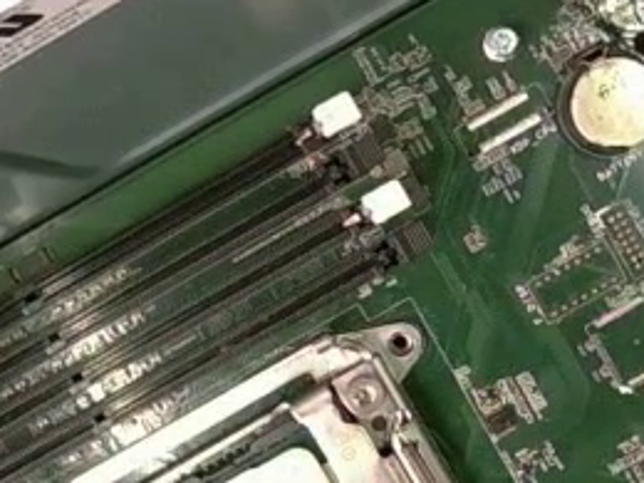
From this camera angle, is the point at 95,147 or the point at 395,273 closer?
the point at 95,147

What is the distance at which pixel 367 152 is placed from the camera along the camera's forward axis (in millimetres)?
198

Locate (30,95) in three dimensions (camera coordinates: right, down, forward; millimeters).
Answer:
(-40, -20, 136)

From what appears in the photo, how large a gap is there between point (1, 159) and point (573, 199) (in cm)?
12.2

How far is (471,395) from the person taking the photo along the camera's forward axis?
21.8cm

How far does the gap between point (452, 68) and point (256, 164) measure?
48mm

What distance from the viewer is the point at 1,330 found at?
22.1 centimetres

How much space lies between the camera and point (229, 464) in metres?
0.216

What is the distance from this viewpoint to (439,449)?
219 mm

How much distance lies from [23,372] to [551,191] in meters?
0.124

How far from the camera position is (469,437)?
8.60 inches

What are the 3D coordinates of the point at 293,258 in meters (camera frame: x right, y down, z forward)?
(-0.006, 0.004, 0.216)

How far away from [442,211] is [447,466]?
0.185 feet

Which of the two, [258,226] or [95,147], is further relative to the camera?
[258,226]

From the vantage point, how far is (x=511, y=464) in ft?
0.716

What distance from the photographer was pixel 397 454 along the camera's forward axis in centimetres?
21.3

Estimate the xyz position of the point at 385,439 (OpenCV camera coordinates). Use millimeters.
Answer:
(14, 43, 213)

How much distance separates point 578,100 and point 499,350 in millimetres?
58

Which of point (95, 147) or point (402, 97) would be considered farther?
point (402, 97)

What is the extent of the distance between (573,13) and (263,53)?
73 mm

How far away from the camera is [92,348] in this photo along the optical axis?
0.721 ft
